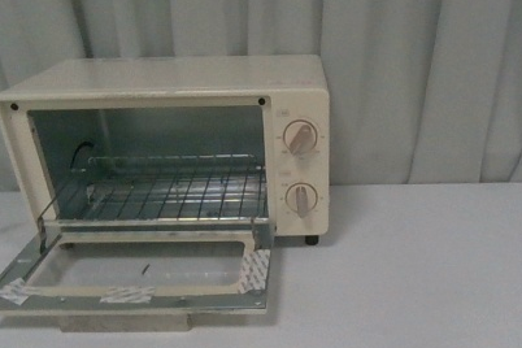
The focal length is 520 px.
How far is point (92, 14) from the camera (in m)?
0.682
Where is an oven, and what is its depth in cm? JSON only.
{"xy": [164, 169], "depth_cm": 76.9}
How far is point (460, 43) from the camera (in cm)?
68.6
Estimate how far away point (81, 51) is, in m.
0.689
